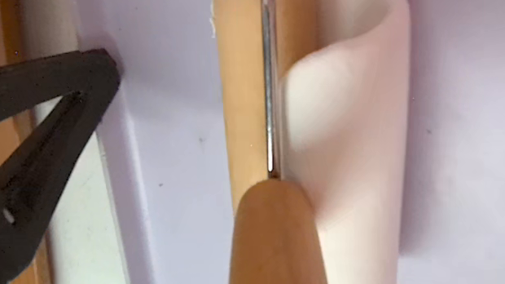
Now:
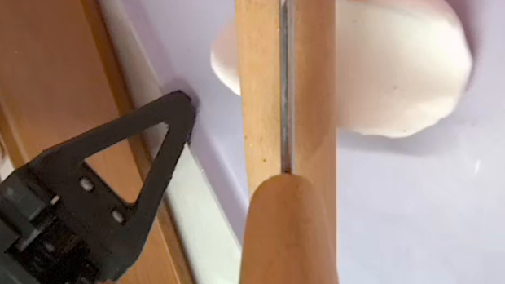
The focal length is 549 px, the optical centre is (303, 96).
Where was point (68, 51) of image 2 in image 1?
out of view
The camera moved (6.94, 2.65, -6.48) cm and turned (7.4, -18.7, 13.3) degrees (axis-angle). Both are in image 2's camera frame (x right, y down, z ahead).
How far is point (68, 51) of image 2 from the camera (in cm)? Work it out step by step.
In image 1: out of view, so can't triangulate
Depth by eye ≈ 37.5 cm
